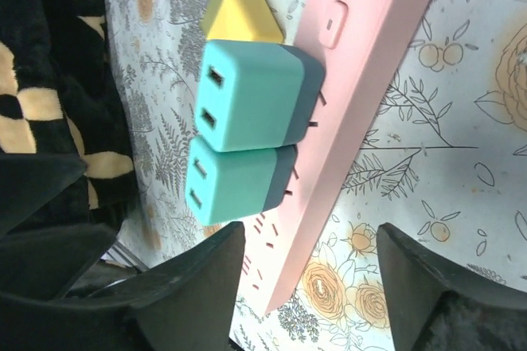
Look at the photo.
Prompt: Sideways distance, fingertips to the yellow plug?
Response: 4.0 cm to the left

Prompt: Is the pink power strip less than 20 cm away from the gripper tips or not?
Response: yes

